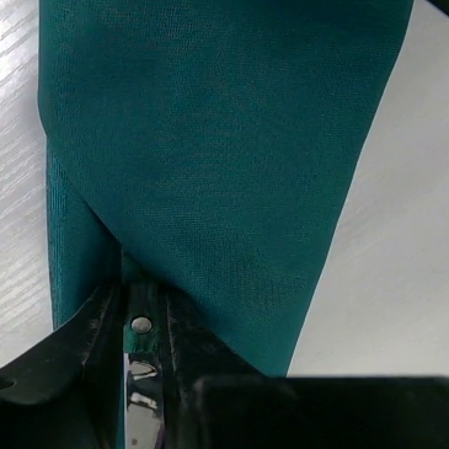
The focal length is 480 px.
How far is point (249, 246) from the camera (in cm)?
14.4
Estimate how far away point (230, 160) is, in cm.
13.3
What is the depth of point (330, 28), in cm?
12.2
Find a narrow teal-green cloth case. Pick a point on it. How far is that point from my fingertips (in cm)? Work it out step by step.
Where the fingertips would meet: pixel (141, 288), depth ≈ 14.9 cm
Narrow teal-green cloth case: pixel (215, 65), depth ≈ 12.2 cm
Ahead = object depth − fingertip depth = 12.2 − 14.9 = -2.7 cm
Right of the fingertips ≈ 2.0 cm
Down from the fingertips ≈ -6.0 cm
Total distance = √(ahead² + right² + down²) = √((-2.7)² + 2.0² + (-6.0)²) = 6.9 cm
